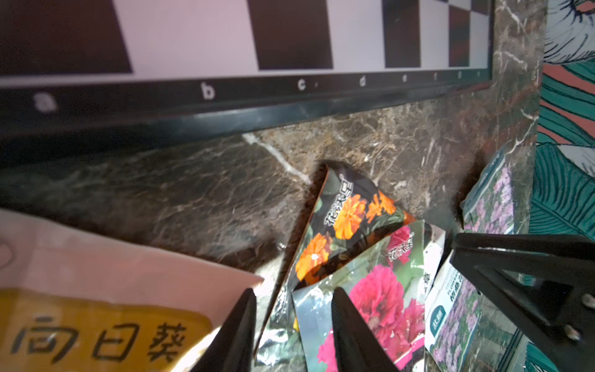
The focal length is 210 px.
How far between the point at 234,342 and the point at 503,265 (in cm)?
17.8

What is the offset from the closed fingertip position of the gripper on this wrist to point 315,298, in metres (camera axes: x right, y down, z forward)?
(0.013, 0.010, 0.020)

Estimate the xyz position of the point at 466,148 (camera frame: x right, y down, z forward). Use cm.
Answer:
(18.5, -3.1, 22.1)

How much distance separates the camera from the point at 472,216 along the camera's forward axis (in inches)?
9.08

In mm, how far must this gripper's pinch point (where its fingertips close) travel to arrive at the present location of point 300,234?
30

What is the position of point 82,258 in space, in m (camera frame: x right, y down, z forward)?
(-0.069, 0.024, 0.068)

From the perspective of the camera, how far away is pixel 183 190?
82mm

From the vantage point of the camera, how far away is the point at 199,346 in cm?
8.9

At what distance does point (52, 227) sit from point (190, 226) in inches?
1.52

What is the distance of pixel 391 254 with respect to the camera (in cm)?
14.0

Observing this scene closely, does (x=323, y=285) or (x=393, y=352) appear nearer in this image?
(x=323, y=285)

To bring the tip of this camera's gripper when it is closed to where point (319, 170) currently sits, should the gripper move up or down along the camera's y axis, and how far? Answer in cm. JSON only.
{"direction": "up", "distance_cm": 5.6}

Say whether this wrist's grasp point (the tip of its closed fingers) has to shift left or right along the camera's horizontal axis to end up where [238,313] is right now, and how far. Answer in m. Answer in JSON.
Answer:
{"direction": "left", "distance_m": 0.020}

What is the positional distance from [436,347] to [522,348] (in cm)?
50.9

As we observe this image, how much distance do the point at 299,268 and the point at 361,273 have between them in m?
0.044

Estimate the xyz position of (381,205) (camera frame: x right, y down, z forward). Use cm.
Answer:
(5.9, 1.6, 13.6)

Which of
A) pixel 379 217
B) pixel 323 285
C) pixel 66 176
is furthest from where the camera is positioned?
pixel 379 217

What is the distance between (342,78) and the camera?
0.269 ft

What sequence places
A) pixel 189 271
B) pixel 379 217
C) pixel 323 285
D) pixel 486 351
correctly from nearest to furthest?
pixel 189 271, pixel 323 285, pixel 379 217, pixel 486 351

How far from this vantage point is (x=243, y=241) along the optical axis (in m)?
0.097

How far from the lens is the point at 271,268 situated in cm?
10.7

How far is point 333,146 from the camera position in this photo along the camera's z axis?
12.1 centimetres

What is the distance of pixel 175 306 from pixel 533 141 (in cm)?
57.0

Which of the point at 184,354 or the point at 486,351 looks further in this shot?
the point at 486,351

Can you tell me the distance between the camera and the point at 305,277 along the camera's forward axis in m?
0.115

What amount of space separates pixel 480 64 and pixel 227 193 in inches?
7.65

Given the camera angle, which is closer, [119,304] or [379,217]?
[119,304]
